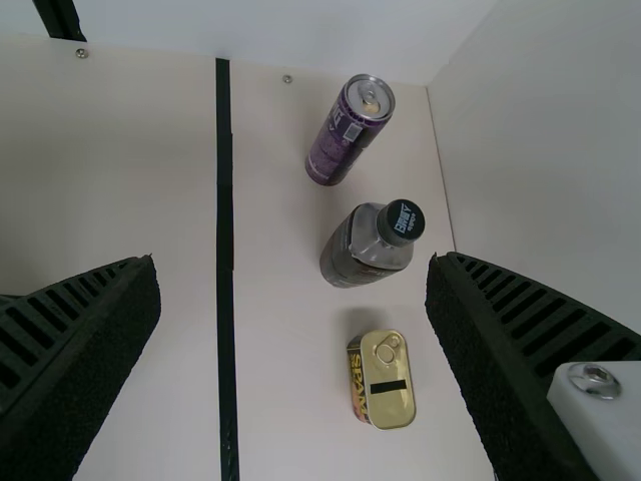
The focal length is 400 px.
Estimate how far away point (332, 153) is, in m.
0.446
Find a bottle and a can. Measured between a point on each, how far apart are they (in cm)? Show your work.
Bottle: pixel (371, 246), depth ≈ 36.3 cm
Can: pixel (362, 110), depth ≈ 38.4 cm
Gap in the image plane ≈ 13.2 cm
Depth gap = 38.4 − 36.3 = 2.1 cm
Distance = √(gap in the image plane² + depth gap²) = √(13.2² + 2.1²) = 13.4 cm
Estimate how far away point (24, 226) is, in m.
0.403
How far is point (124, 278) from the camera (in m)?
0.095
